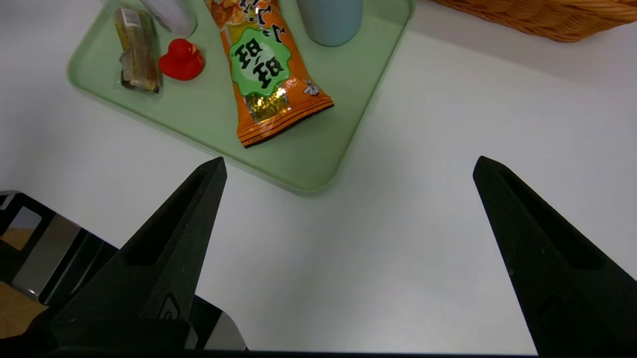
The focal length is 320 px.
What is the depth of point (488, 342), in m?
0.294
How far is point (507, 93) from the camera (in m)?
0.343
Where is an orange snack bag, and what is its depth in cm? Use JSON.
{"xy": [279, 97], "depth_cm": 33.6}
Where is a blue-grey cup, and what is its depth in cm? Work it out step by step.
Location: (332, 16)
Endpoints: (303, 23), (360, 23)
Size in pixels = 360 - 303 = 57 px
Real size ≈ 6.2 cm
Distance from the camera = focal length × real size / size in pixels = 320 × 6.2 / 57 = 34.8 cm
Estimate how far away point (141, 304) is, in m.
0.063
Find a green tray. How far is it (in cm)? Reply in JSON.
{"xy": [297, 158], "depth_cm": 35.5}
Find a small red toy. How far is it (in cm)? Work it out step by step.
Location: (182, 62)
Endpoints: (171, 77), (194, 44)
Size in pixels = √((194 - 171)² + (77 - 44)²) = 40 px
Real size ≈ 4.7 cm
Distance from the camera = focal length × real size / size in pixels = 320 × 4.7 / 40 = 37.6 cm
